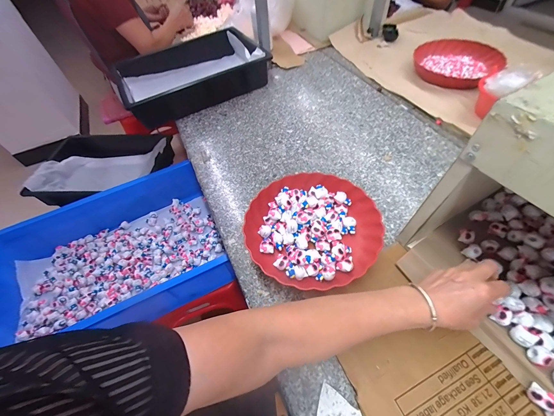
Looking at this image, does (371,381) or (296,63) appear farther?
(296,63)

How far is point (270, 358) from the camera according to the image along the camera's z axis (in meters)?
0.276

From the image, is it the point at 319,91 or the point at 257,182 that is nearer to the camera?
the point at 257,182

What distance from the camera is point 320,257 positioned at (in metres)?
0.452

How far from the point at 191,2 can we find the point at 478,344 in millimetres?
1523

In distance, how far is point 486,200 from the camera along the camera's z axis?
1.565ft

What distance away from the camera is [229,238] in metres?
0.514

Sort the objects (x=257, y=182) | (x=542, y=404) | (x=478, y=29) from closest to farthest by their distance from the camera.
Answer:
(x=542, y=404), (x=257, y=182), (x=478, y=29)

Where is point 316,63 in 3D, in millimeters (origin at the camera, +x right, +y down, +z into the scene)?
(140, -514, 899)

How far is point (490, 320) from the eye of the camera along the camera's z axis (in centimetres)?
36.7

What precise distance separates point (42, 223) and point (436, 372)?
1.016 meters

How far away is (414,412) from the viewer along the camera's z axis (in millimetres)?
324

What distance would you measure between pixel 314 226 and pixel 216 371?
29.1 cm

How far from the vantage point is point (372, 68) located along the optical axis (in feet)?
2.744

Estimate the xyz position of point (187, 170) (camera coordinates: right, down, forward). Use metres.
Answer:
(-0.296, -0.123, 0.838)

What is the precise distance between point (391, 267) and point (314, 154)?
0.324 meters

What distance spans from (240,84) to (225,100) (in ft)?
0.218

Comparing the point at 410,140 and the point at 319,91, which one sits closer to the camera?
the point at 410,140

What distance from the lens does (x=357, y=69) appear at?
84.7cm

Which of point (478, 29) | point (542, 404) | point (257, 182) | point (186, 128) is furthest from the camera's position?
point (478, 29)

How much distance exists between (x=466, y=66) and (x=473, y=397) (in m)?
0.863

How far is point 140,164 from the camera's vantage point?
1044 mm

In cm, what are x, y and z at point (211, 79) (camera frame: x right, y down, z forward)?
(-18.7, -36.7, 72.0)
